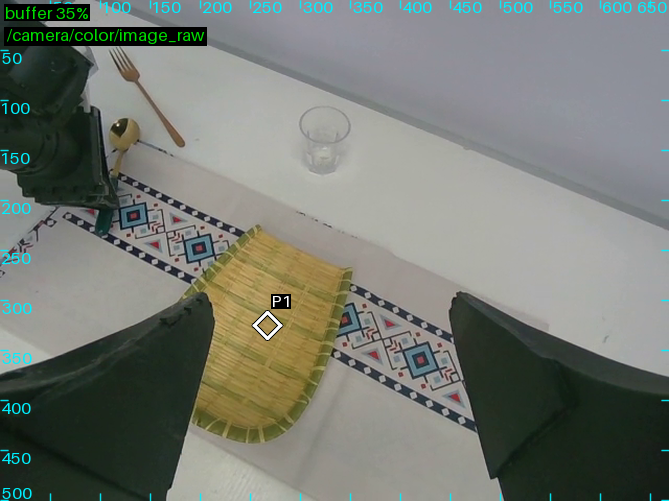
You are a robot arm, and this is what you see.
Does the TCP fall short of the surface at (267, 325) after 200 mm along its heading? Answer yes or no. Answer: No.
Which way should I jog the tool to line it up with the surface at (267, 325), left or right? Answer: left
